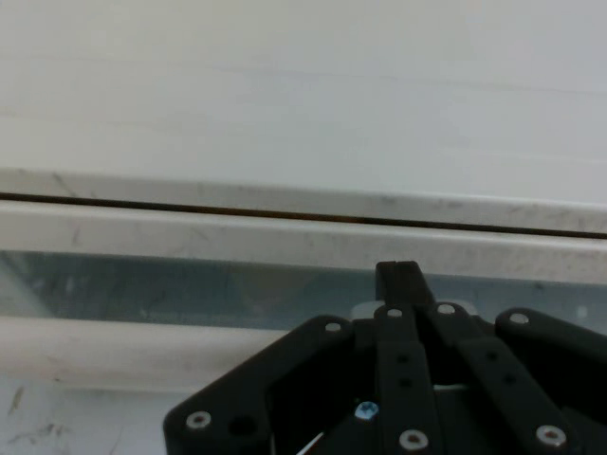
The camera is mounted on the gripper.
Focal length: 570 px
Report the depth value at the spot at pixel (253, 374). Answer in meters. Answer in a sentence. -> The estimated depth of the spot at pixel (253, 374) from the camera is 0.12 meters.
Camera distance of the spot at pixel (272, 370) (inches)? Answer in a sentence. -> From the lens, the spot at pixel (272, 370) is about 5 inches away.
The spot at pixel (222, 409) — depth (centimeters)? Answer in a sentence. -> The z-distance from the camera to the spot at pixel (222, 409) is 11 centimeters.
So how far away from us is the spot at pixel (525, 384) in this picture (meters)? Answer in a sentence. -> The spot at pixel (525, 384) has a depth from the camera of 0.11 meters.
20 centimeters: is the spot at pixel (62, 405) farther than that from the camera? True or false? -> True.
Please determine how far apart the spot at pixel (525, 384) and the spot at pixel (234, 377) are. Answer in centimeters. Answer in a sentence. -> The segment joining the spot at pixel (525, 384) and the spot at pixel (234, 377) has a length of 6 centimeters.
